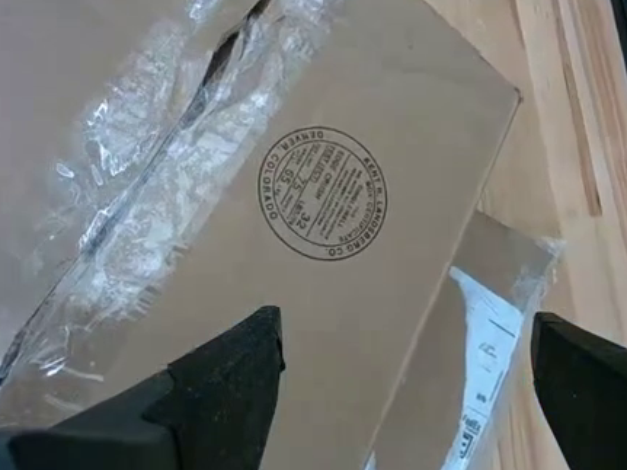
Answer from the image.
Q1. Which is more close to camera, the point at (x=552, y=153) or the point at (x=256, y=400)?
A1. the point at (x=256, y=400)

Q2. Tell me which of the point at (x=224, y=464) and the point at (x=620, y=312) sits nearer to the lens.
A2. the point at (x=224, y=464)

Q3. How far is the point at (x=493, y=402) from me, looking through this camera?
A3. about 323 mm

